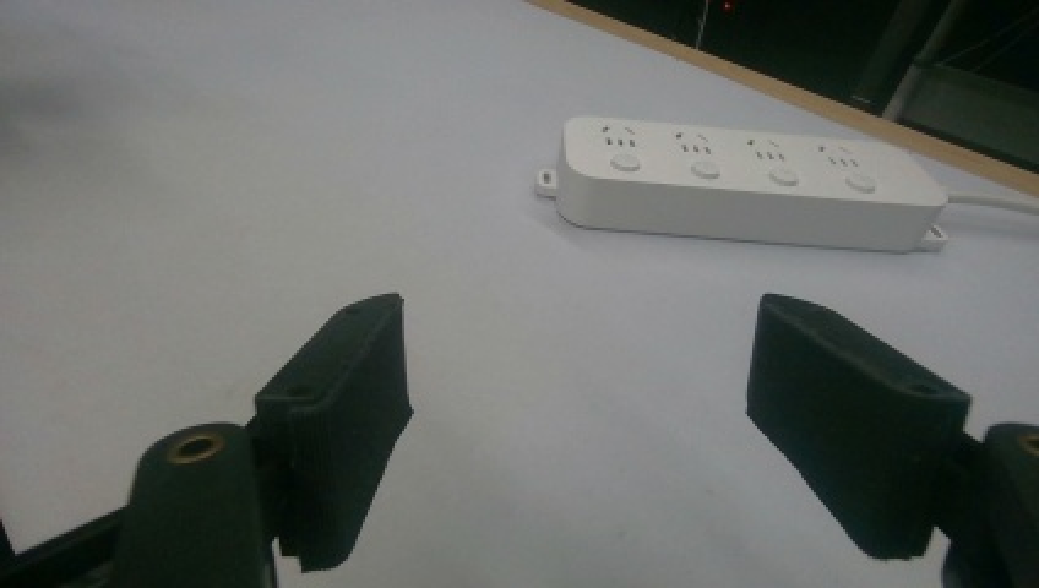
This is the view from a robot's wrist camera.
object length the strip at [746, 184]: 8 inches
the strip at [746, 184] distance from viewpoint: 10 inches
